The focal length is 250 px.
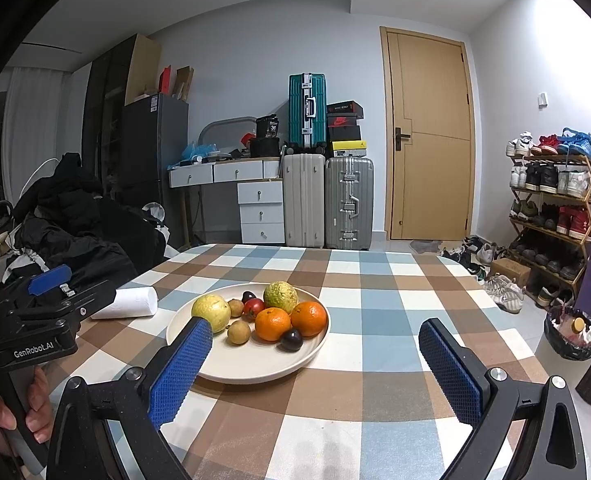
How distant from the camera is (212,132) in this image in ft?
7.193

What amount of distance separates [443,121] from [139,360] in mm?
2610

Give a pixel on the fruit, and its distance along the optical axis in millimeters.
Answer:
(272,323), 264 millimeters

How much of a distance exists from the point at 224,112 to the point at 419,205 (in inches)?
81.77

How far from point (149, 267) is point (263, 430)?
732 millimetres

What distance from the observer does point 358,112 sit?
5.838ft

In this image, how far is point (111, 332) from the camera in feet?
0.900

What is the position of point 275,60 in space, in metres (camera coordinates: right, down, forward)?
(-0.226, -1.723, 1.956)

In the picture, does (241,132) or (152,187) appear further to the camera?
(241,132)

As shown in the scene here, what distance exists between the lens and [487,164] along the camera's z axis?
180.1cm

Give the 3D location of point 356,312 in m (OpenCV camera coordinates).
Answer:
(0.084, 0.101, 0.333)

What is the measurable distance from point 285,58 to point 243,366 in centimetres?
252.5

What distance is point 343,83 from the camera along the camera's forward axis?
6.385 feet

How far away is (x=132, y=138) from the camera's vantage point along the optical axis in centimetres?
179.5

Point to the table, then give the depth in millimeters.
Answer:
[386, 320], 308 millimeters

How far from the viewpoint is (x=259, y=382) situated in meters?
0.196

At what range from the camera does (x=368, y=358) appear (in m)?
0.240

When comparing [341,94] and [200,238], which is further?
[200,238]
